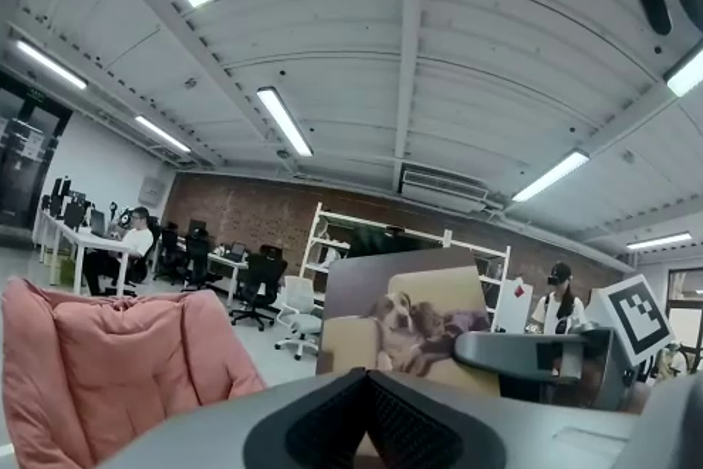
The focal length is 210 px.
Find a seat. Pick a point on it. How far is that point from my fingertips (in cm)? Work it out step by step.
Where the fingertips would meet: pixel (377, 363), depth ≈ 11.0 cm
Seat: pixel (300, 321), depth ≈ 227.8 cm
Forward = object depth - fingertip depth = 227.8 - 11.0 = 216.8 cm
Right of the fingertips ≈ -70.0 cm
Down from the fingertips ≈ 57.3 cm
Distance = sqrt(forward^2 + right^2 + down^2) = sqrt(216.8^2 + (-70.0)^2 + 57.3^2) = 234.9 cm
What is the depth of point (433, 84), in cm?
161.8
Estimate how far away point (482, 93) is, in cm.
152.5
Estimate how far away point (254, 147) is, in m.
3.511
